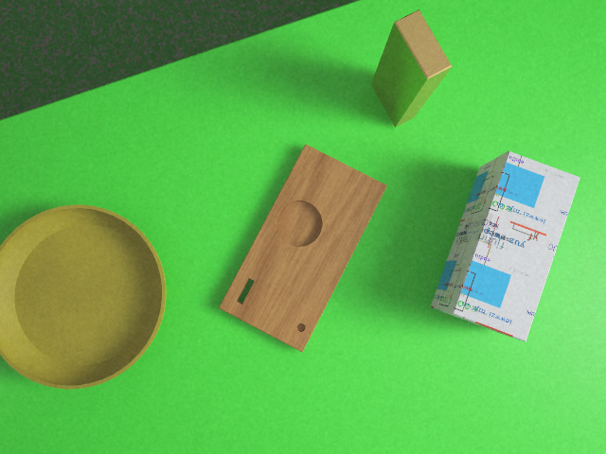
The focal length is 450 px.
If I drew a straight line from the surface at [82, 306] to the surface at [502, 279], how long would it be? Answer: 30.7 cm
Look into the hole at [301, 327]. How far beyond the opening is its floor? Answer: 0.3 cm
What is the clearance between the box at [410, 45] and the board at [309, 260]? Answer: 4.7 cm
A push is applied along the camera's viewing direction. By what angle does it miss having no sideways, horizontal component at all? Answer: 5°
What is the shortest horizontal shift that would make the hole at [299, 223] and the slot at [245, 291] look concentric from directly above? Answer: 6.6 cm
